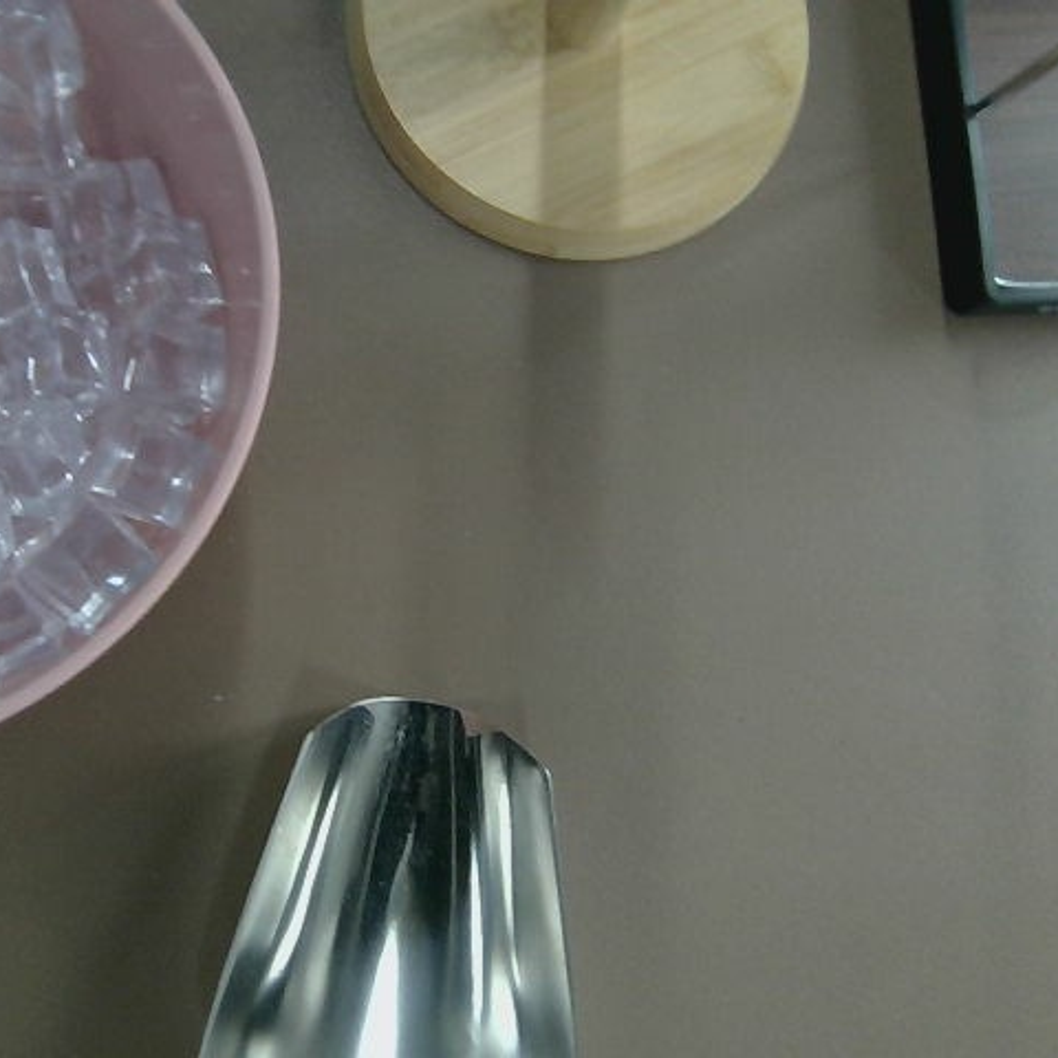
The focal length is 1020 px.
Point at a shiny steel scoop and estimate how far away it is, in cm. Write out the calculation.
Position in the image: (380, 869)
Edges: (256, 878), (556, 878)
Apparent span = 556 − 256 = 300 px
Real span ≈ 8.6 cm
Depth = focal length × real span / apparent span = 1020 × 8.6 / 300 = 29.2 cm
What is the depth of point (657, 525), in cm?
32.5
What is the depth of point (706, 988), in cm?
31.3
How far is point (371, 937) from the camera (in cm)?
27.2
